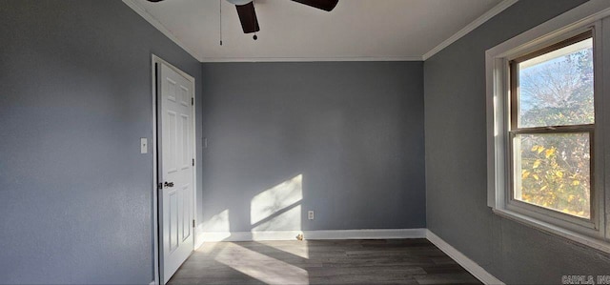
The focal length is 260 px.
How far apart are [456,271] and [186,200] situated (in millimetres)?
2816

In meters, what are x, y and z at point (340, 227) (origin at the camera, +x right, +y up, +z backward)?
(0.46, -1.09, -3.36)

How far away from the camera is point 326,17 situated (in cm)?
222

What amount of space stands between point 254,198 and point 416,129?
2.26 metres

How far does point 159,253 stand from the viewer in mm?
2262

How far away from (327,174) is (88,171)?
2.40 m

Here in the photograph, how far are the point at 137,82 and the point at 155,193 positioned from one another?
922mm

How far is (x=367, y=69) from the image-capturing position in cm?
333

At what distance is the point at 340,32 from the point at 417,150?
1.81 m

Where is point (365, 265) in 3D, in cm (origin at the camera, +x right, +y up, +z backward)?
(62, -125, -266)

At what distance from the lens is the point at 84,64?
59.5 inches

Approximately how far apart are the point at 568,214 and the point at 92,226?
293cm

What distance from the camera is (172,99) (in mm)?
2488

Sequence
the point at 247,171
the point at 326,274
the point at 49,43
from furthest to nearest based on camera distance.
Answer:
the point at 247,171
the point at 326,274
the point at 49,43

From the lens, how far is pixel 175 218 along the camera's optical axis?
2551 mm

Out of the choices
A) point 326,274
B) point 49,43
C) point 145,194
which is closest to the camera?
point 49,43

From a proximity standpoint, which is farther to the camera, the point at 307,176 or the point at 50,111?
the point at 307,176

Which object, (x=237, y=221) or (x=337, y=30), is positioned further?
(x=237, y=221)

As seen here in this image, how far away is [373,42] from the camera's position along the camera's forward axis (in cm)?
283

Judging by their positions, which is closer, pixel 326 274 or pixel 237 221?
pixel 326 274

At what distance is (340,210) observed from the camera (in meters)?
3.35

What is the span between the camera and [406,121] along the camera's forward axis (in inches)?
132

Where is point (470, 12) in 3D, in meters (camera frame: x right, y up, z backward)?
(1.38, 1.08, -2.18)
